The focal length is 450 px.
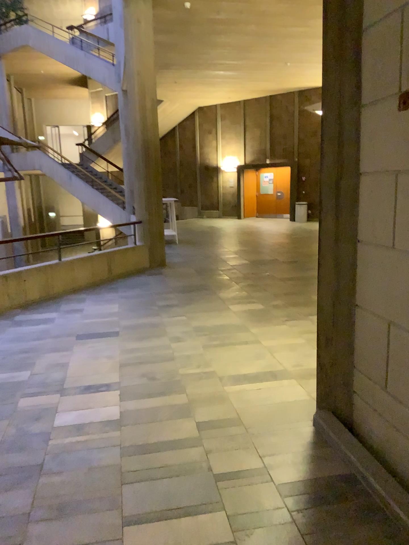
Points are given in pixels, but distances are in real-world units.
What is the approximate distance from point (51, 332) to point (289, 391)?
2812mm

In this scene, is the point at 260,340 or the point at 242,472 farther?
the point at 260,340

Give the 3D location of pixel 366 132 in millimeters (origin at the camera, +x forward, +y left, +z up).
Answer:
(2553, -918, 759)

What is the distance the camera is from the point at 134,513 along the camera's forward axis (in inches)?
88.1

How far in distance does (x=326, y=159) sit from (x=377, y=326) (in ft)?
3.41

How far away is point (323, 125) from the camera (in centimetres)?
271

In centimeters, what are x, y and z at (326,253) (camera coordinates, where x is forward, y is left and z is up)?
(292, -79, 8)

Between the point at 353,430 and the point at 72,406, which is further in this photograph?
the point at 72,406

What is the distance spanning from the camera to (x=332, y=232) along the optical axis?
286 centimetres

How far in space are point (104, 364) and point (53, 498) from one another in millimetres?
1750

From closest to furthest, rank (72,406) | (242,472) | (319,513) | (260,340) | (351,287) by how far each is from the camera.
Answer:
(319,513) → (242,472) → (351,287) → (72,406) → (260,340)

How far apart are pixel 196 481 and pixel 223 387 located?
44.9 inches

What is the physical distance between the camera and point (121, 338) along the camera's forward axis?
4.73 meters

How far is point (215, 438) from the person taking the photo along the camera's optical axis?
2855 mm

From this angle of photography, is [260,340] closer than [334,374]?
No

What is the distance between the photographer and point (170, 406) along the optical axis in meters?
3.28

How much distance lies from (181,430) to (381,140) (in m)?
2.13

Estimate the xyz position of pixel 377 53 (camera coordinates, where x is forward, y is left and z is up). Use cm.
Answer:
(238, -91, 112)

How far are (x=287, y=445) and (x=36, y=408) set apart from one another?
1.82 meters

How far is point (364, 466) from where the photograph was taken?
7.99 ft

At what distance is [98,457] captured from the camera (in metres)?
2.69

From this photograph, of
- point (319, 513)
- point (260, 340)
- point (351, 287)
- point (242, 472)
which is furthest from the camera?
point (260, 340)

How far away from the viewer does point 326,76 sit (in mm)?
2695
